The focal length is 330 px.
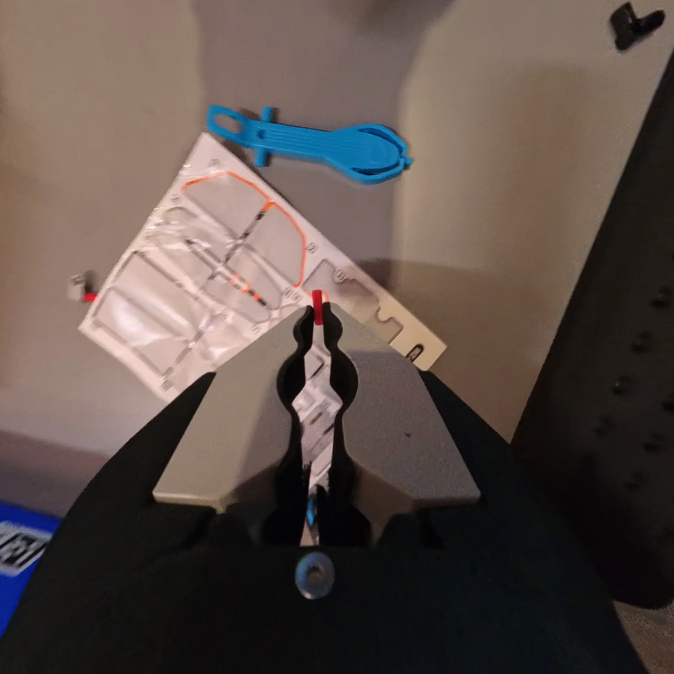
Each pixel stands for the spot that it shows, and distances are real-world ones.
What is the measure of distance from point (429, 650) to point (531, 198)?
0.636 ft

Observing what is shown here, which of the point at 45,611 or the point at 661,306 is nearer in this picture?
the point at 45,611

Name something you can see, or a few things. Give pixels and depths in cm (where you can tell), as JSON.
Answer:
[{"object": "small red pin", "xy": [317, 304]}, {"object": "white sticker sheet", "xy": [217, 277], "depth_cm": 18.7}]

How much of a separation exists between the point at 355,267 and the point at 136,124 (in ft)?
0.468

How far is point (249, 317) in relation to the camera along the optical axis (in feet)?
0.622

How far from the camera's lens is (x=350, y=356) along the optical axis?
0.101m

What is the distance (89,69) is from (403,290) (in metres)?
0.207

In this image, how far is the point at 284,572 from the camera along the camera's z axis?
0.049m

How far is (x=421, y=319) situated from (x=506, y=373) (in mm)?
56

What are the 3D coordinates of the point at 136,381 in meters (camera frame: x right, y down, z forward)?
(-0.123, 0.027, 0.197)

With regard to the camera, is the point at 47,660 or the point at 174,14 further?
the point at 174,14

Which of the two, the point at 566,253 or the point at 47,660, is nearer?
the point at 47,660

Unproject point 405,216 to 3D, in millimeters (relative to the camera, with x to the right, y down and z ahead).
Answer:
(35, -63, 180)

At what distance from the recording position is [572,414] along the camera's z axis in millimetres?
175

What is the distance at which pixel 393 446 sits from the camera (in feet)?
0.242

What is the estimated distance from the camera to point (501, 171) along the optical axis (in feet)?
0.576

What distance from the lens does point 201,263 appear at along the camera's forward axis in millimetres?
187

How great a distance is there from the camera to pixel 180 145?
0.180 meters
